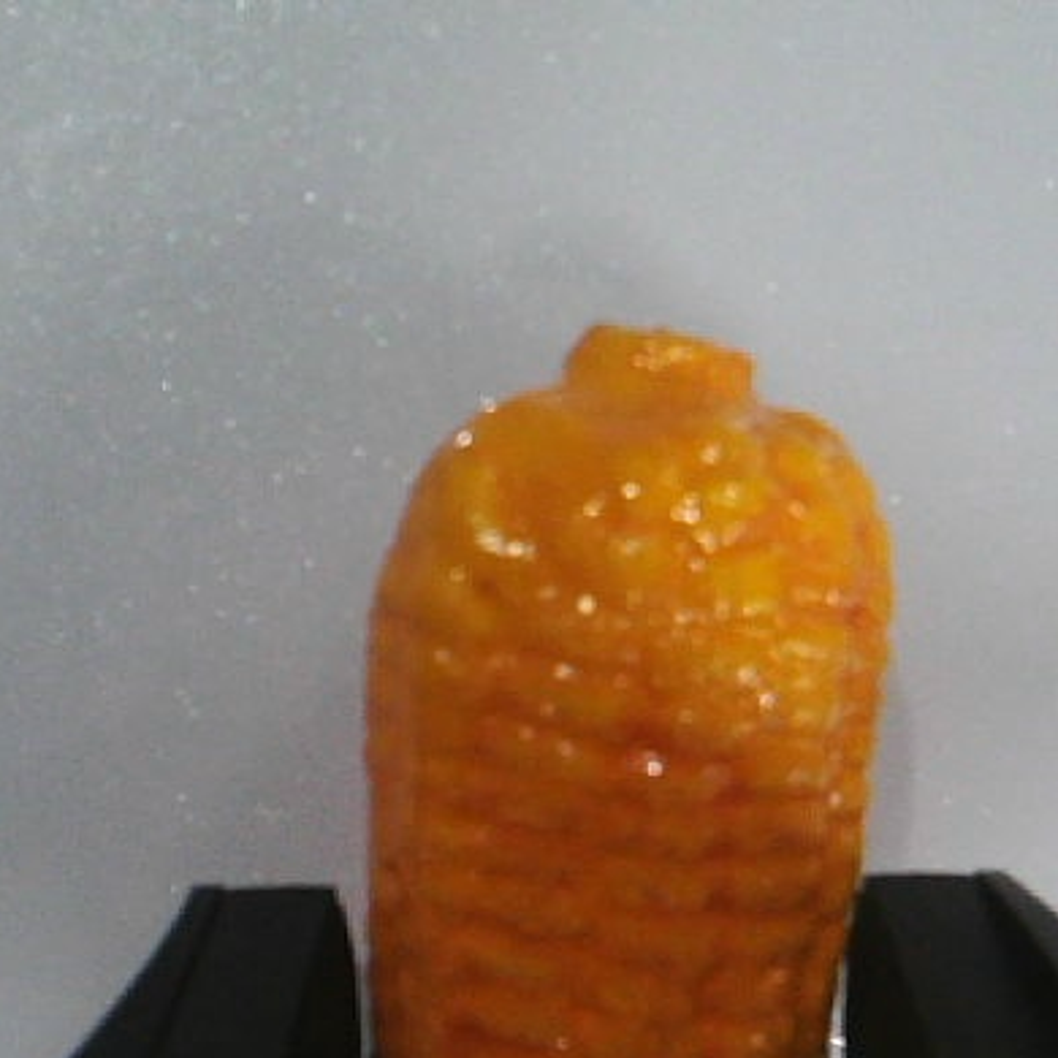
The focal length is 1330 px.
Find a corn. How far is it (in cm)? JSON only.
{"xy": [633, 603], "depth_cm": 9.2}
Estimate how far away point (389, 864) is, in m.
0.102
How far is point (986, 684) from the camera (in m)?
0.145
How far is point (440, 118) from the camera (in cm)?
13.8
